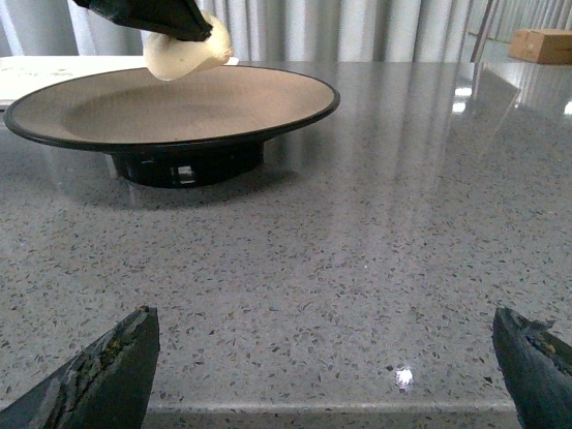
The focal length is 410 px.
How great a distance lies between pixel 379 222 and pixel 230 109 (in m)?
0.191

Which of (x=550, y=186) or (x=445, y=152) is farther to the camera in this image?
(x=445, y=152)

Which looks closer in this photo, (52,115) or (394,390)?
(394,390)

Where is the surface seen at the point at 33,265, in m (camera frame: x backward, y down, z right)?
(-0.191, 0.024, -0.119)

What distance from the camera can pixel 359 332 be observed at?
155 mm

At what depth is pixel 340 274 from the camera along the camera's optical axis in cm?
18.8

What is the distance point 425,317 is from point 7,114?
0.271m

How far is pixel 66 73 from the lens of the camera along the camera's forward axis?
591mm

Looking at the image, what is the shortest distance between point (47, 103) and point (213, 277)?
0.212 metres

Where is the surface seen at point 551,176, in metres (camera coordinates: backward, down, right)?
(-0.297, -0.028, 0.192)

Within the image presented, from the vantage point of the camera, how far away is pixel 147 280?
182 mm

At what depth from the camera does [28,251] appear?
20.2 cm

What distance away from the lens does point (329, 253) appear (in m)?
0.203

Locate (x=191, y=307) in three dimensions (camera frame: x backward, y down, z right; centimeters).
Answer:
(-16.7, 3.8, -3.8)

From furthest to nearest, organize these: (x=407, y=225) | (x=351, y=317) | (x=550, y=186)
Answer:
(x=550, y=186) → (x=407, y=225) → (x=351, y=317)

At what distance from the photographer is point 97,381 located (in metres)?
0.074

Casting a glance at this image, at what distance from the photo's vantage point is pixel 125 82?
35.4 centimetres

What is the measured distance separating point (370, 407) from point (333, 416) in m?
0.012

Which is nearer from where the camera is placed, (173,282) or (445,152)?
(173,282)

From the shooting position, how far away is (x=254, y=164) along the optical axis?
0.991ft

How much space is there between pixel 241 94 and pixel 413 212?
0.197 metres

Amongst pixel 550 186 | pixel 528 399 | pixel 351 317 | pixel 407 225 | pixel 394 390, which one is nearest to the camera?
pixel 528 399

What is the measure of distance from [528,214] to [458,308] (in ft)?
0.363
